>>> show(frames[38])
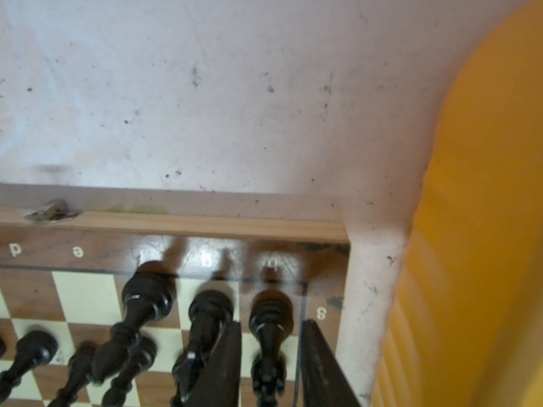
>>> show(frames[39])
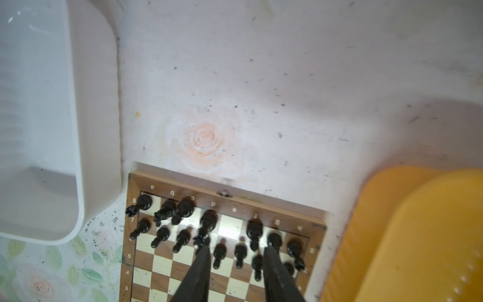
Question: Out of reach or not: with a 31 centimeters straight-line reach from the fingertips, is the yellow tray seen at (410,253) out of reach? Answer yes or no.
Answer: No

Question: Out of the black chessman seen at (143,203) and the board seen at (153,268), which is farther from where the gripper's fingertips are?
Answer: The board

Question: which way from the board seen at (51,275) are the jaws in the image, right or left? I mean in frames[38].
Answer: Right

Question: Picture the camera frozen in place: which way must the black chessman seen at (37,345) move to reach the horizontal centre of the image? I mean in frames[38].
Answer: Right

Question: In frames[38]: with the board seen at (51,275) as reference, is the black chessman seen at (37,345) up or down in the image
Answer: Down

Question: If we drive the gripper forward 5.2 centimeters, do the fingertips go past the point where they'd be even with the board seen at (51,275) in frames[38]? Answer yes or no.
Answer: Yes

